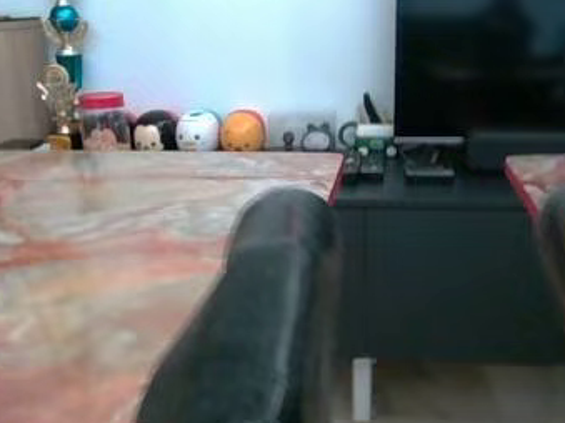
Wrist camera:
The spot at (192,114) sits 161.0 centimetres from the camera.
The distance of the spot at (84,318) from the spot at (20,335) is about 3.9 centimetres.
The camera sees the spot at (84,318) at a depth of 46.3 centimetres.
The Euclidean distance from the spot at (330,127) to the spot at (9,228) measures 108.2 centimetres.
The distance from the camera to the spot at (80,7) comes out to 162.9 centimetres.
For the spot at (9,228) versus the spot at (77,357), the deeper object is the spot at (9,228).
